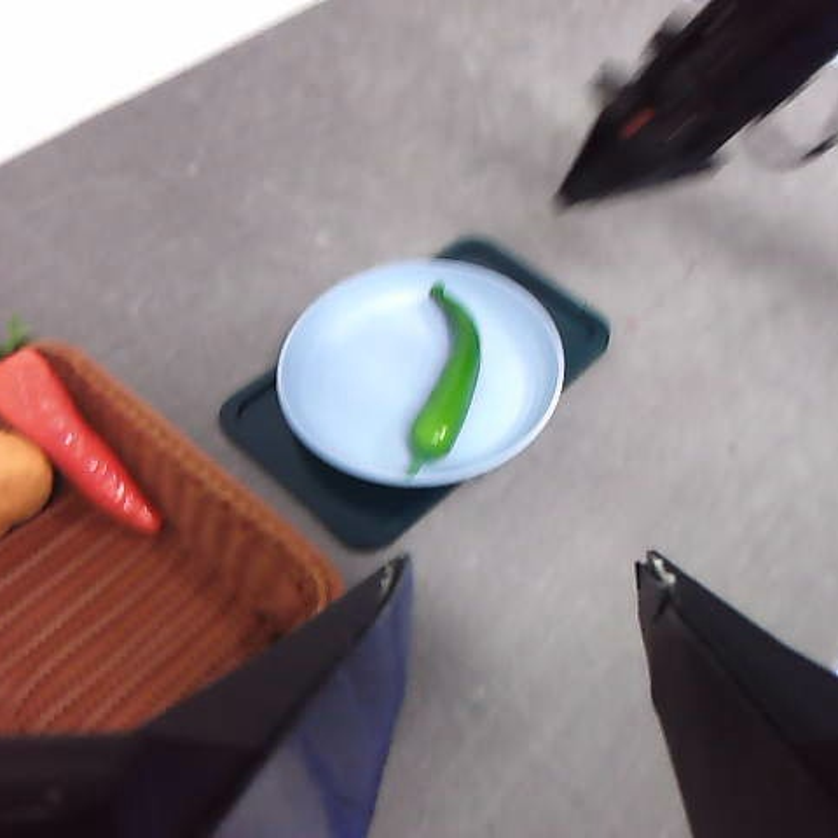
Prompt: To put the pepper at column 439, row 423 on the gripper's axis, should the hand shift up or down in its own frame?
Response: down

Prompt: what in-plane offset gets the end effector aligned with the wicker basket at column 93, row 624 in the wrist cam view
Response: 252 mm left, 201 mm down

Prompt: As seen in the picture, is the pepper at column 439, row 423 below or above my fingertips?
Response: above

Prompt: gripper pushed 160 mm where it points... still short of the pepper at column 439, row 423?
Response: yes

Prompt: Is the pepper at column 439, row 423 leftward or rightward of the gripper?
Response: left

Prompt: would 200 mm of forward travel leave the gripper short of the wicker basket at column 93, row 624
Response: yes

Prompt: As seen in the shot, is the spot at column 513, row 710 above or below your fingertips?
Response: below

